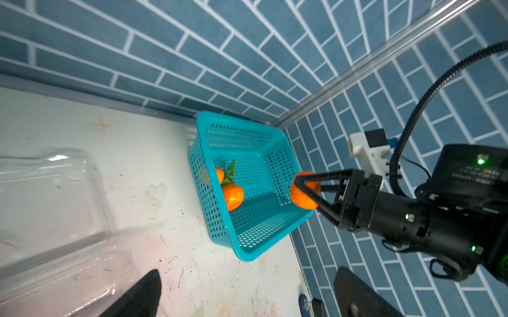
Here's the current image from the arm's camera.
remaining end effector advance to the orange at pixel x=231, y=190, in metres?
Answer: 0.258
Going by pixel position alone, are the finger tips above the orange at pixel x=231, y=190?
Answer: no
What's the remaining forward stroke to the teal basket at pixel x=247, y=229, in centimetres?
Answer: 27.2
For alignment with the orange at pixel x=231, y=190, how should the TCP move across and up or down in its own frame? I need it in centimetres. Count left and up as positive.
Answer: [3.5, -12.2]
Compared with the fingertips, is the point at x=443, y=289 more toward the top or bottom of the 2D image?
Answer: bottom
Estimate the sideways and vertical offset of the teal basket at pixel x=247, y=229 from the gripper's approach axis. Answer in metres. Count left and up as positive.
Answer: [0.001, -0.238]
